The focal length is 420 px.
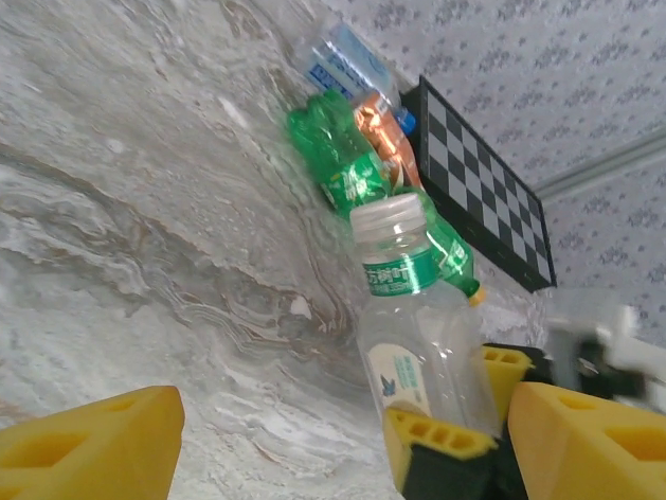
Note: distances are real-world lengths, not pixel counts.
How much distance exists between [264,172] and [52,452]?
31.2cm

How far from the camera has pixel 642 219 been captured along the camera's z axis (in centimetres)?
75.7

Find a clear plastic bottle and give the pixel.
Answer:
(413, 336)

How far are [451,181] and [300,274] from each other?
0.876 ft

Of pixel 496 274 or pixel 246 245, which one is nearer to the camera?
pixel 246 245

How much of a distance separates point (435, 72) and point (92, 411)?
704 mm

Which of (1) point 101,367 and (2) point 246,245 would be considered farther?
(2) point 246,245

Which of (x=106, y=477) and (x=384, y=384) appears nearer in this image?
(x=106, y=477)

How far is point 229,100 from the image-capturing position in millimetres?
366

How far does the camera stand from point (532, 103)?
718 mm

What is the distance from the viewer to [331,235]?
0.398 m

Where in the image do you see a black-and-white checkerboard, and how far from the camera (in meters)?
(492, 198), 0.600 meters

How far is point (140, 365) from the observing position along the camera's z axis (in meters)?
0.245

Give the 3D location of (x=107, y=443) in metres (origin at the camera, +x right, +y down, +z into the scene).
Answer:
(-0.036, 0.031, 0.066)

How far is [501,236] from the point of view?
57.6cm

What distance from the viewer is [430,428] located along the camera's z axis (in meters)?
0.211

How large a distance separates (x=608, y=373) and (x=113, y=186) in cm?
28.8

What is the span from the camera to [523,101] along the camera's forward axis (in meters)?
0.714

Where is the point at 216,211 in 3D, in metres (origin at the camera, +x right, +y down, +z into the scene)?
(-0.089, -0.029, 0.318)
